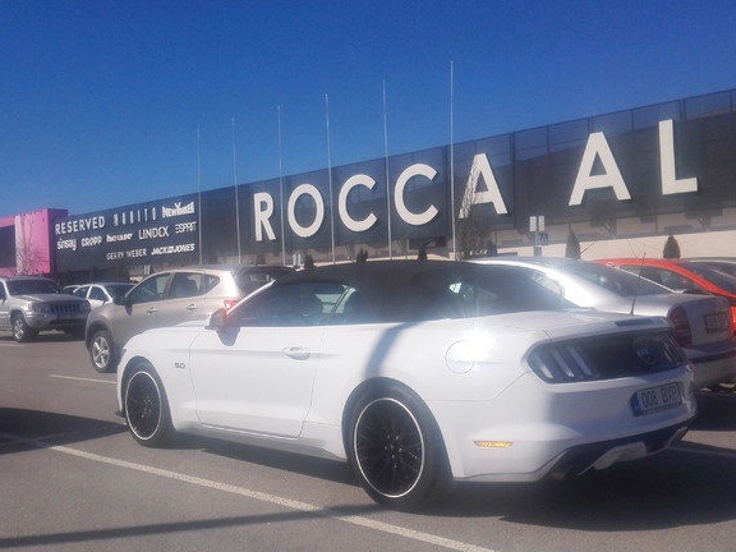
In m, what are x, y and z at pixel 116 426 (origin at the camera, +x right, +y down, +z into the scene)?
(-2.60, 1.55, 9.02)

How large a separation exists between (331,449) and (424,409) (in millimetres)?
937

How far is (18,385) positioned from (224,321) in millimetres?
7439

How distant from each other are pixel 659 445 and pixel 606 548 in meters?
0.92

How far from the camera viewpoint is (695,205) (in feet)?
112

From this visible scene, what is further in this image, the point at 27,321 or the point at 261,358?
the point at 27,321

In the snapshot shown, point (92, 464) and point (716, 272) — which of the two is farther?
point (716, 272)

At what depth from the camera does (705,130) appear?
111ft

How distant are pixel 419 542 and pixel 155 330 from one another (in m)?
3.79

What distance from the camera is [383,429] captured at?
18.3 ft

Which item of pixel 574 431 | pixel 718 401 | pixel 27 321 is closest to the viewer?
pixel 574 431

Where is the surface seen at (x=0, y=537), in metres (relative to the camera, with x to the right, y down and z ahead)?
(-2.25, 1.60, 5.32)

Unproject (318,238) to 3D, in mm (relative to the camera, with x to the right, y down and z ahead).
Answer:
(-2650, -2030, 47035)

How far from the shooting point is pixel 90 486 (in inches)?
256

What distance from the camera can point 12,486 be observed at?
6.59m

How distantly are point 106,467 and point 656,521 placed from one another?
14.1 feet

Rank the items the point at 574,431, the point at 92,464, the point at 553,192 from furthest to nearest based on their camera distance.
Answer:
1. the point at 553,192
2. the point at 92,464
3. the point at 574,431

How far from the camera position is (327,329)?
240 inches

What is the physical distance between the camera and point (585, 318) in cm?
553

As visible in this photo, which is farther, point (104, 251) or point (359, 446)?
point (104, 251)

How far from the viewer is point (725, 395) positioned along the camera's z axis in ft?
33.5

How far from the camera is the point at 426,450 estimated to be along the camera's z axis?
209 inches

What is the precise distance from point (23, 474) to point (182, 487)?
1.49m
